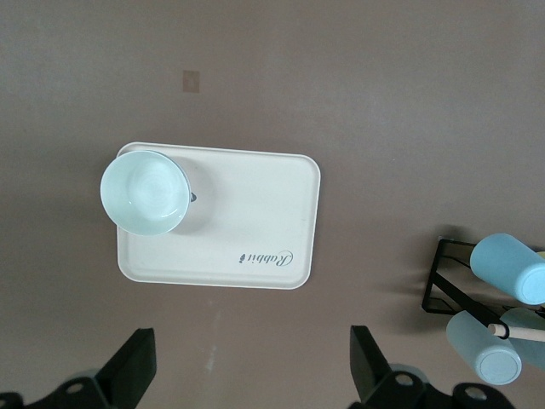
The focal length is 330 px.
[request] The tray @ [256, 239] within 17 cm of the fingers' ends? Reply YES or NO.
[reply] NO
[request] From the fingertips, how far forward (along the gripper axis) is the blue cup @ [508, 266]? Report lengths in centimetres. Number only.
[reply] 25.0
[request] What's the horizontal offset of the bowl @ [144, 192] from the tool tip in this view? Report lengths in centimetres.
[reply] left: 18.4
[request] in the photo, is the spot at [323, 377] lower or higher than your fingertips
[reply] lower
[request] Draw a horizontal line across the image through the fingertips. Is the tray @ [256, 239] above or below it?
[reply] above
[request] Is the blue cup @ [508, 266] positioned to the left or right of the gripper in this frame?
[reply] right
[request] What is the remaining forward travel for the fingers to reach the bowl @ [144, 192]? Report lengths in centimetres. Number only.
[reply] 32.9
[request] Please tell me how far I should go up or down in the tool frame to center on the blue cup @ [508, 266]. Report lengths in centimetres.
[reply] down: 3.3
